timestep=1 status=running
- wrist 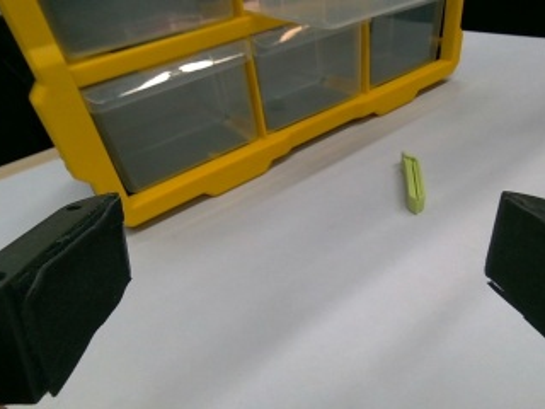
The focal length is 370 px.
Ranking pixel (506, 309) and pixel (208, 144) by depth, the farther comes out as pixel (208, 144).
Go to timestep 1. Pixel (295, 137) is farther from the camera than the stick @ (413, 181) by 6.3 centimeters.
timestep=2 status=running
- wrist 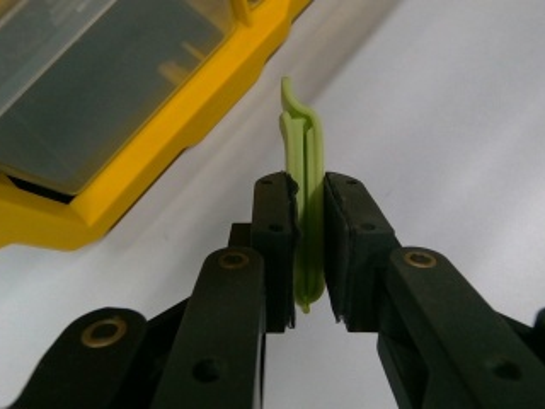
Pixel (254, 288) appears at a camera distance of 6.5 centimeters.
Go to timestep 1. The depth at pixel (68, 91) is 21.1 centimeters.
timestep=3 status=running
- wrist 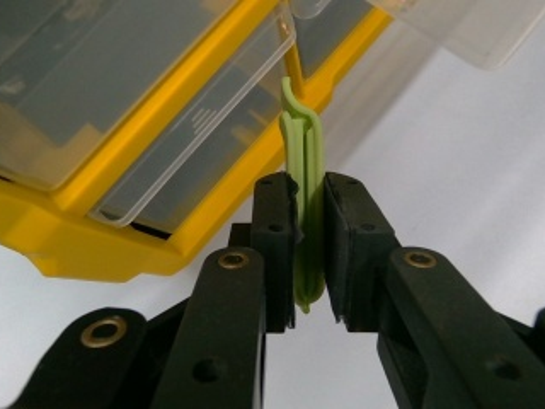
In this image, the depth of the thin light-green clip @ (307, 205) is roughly 9.6 centimeters.
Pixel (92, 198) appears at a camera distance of 13.7 centimeters.
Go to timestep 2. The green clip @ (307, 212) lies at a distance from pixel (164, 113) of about 10.8 centimeters.
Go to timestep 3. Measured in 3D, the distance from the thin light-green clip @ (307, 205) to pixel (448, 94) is 19.3 centimeters.
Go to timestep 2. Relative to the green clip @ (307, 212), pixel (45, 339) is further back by 8.5 centimeters.
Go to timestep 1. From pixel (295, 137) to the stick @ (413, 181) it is 11.0 centimeters.
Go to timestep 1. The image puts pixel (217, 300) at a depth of 21.2 centimeters.
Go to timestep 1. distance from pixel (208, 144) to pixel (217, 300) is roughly 13.1 centimeters
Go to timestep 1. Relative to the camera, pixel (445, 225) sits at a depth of 23.4 centimeters.
